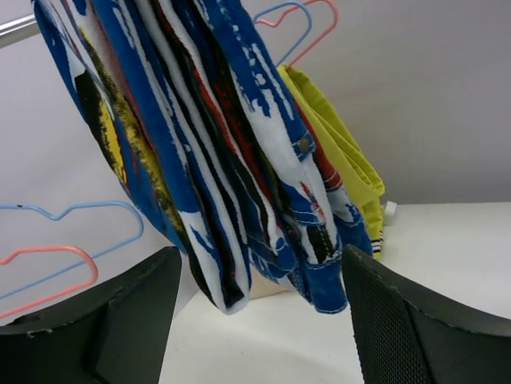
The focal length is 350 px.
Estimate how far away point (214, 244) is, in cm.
17.2
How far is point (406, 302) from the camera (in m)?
0.085
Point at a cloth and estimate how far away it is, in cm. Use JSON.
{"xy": [362, 182], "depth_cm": 43.9}
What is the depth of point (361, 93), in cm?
55.5
